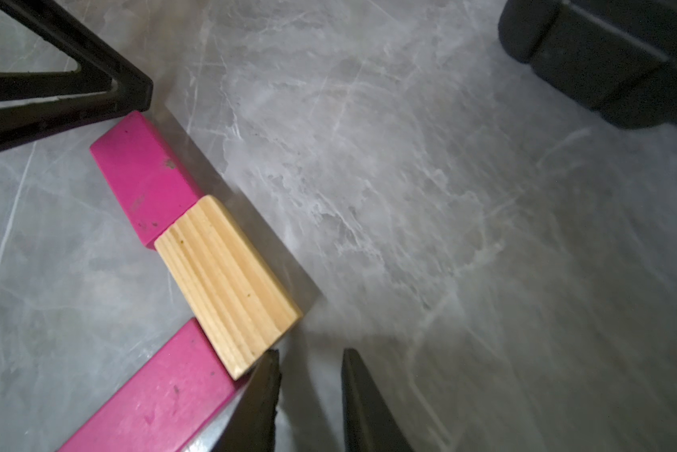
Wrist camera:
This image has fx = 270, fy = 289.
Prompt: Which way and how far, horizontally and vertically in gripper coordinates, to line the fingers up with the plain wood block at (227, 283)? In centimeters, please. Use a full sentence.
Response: In the gripper's own frame, pointing the fingers straight at the plain wood block at (227, 283) calls for a shift of 3.1 cm to the left and 2.1 cm up.

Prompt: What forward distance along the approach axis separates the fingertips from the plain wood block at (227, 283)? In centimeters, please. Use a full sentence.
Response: Along where the gripper points, the separation between its tips and the plain wood block at (227, 283) is 1.5 cm.

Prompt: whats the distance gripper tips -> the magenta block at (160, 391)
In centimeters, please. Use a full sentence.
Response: Measured from the fingertips, the magenta block at (160, 391) is 5.2 cm away.

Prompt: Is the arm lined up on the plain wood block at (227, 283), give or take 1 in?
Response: nope

